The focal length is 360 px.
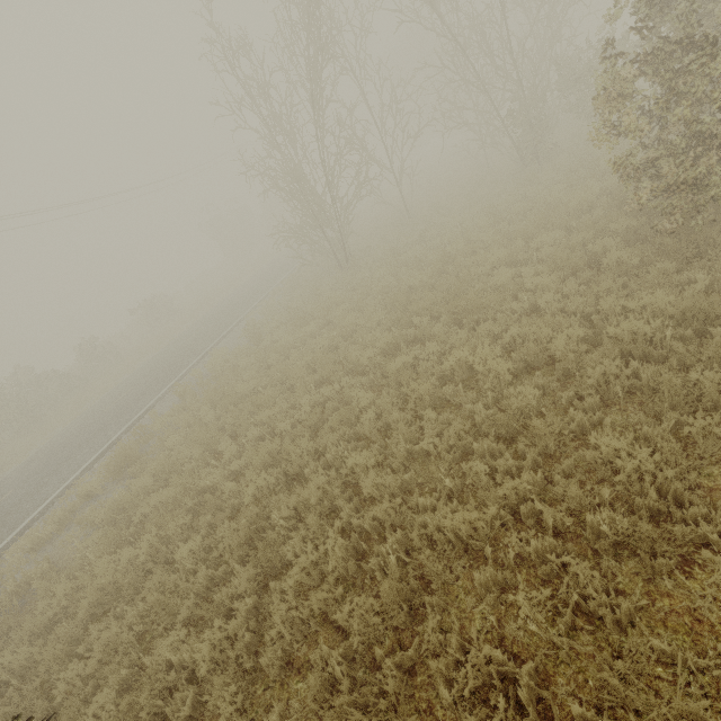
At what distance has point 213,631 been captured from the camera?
463 cm

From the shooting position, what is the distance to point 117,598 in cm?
631

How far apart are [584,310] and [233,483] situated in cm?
741

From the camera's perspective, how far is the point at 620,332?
5355 millimetres

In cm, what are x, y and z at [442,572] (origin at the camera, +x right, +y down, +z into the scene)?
(91, 236, 400)

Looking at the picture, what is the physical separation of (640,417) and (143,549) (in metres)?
8.13

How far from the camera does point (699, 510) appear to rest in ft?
11.3

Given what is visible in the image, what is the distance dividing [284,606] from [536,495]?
10.9 ft

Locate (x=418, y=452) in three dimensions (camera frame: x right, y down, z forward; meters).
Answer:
(0.95, 1.50, 5.90)

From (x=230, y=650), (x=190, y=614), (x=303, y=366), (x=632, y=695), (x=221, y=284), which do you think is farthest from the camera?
(x=221, y=284)

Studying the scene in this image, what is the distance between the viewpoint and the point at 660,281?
6.03 metres

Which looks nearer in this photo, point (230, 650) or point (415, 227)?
point (230, 650)

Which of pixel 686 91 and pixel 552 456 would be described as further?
pixel 686 91

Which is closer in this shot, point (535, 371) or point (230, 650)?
point (230, 650)

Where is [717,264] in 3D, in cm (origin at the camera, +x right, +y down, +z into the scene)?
(599, -162, 606)

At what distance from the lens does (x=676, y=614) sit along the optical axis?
10.2ft

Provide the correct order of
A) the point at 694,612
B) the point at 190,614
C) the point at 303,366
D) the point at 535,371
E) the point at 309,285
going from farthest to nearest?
1. the point at 309,285
2. the point at 303,366
3. the point at 535,371
4. the point at 190,614
5. the point at 694,612

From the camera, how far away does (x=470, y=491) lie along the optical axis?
492cm

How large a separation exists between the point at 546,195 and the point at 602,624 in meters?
12.9

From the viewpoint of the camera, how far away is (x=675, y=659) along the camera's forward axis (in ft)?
9.53

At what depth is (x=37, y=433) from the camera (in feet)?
62.2

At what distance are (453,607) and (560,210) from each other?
11.2m
